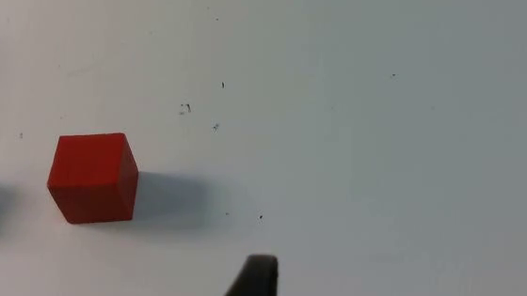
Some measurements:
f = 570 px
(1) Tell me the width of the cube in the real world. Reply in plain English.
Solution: The cube is roughly 7.1 cm across.
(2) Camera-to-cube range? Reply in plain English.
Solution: Measured from the camera, the cube is 42.1 cm away.
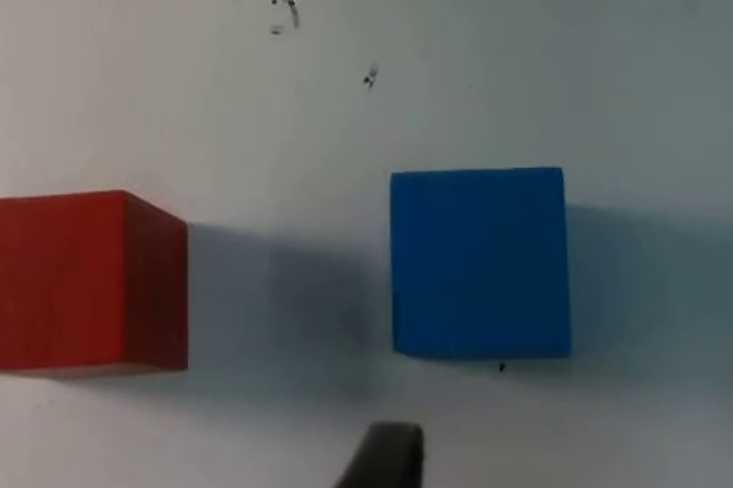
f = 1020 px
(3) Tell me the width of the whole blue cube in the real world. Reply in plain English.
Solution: The whole blue cube is roughly 4.8 cm across.
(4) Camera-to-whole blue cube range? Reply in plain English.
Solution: Measured from the camera, the whole blue cube is 28.4 cm away.
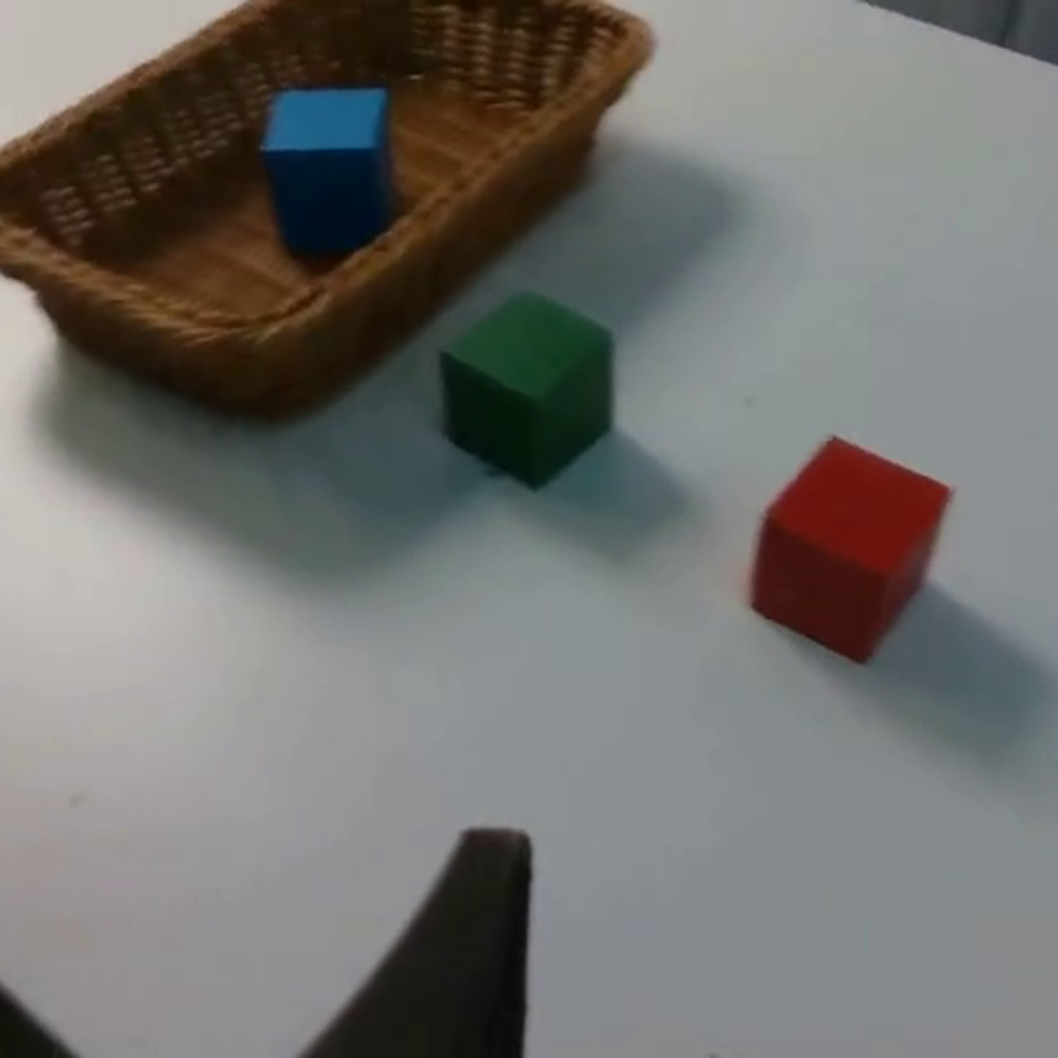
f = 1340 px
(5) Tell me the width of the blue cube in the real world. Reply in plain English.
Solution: The blue cube is roughly 5.5 cm across.
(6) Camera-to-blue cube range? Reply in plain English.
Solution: Measured from the camera, the blue cube is 59.7 cm away.
